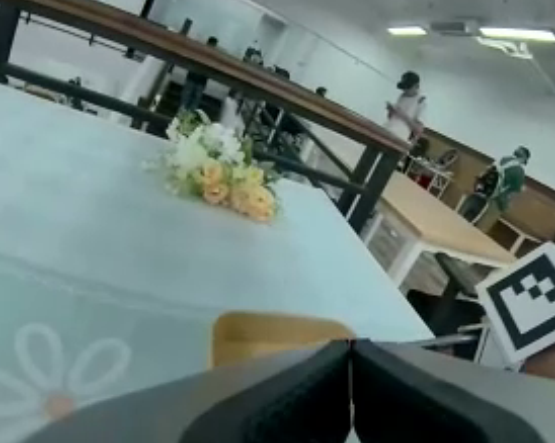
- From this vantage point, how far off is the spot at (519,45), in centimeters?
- 266.3 cm.
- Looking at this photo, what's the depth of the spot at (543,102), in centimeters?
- 315.5 cm.
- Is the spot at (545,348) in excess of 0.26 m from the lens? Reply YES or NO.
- NO.
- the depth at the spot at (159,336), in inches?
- 11.6 in.
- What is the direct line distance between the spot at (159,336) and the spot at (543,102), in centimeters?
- 516.4 cm.
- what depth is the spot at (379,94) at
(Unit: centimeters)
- 592.6 cm.
